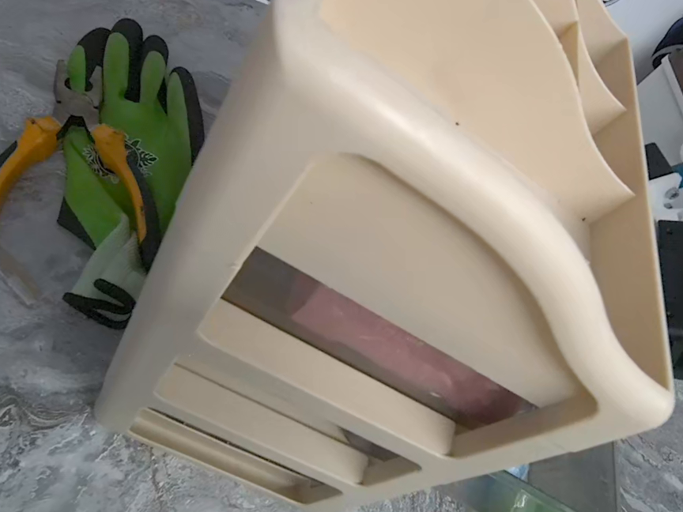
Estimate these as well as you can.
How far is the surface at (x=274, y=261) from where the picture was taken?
Around 0.170 m.

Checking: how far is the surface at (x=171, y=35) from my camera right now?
That's 0.478 m.

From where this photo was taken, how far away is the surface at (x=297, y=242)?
0.147 m or so.

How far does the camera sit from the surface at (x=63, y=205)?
Close to 0.357 m.

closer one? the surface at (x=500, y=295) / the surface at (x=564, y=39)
The surface at (x=500, y=295) is the nearer one.

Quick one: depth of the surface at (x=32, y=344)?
About 0.315 m.

